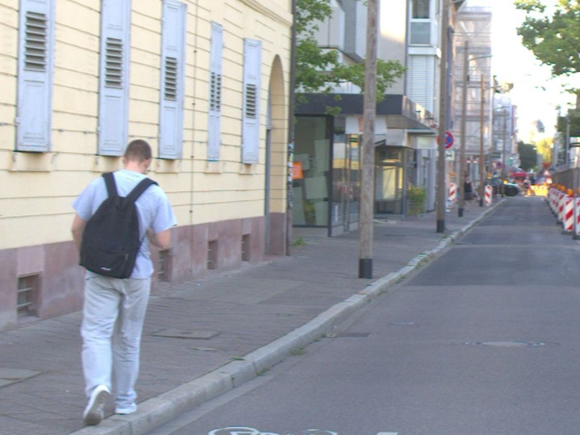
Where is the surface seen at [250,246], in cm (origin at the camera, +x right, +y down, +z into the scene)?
(-63, 46, 3177)

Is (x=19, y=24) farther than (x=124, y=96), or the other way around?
(x=124, y=96)

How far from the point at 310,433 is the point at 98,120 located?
9.48 m

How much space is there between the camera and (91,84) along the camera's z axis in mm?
20565

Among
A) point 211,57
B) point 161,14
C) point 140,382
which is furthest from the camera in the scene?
point 211,57

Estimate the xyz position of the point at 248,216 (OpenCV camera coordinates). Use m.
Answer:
(-0.66, -0.01, 31.18)

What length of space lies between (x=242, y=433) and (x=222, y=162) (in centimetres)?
1689

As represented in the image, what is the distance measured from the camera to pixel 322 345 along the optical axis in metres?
18.7

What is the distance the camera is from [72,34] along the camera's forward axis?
64.1 ft

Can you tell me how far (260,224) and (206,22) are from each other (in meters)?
6.00

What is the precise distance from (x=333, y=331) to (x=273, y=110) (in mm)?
12466

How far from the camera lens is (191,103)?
2556cm

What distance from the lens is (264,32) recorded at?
32.8 meters

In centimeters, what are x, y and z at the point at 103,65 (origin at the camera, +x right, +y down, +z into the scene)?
(-201, -163, 2124)

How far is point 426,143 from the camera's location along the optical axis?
76.8 metres

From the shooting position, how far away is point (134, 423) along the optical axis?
38.8 ft

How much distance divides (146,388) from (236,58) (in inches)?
709

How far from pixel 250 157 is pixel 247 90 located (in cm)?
121

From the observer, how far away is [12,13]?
17570 mm

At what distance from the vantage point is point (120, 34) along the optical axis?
21.7 m

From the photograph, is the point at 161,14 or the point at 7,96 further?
the point at 161,14

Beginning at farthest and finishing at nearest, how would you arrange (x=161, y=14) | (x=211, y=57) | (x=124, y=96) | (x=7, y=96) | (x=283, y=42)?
(x=283, y=42) > (x=211, y=57) > (x=161, y=14) > (x=124, y=96) > (x=7, y=96)

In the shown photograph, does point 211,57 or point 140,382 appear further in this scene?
point 211,57
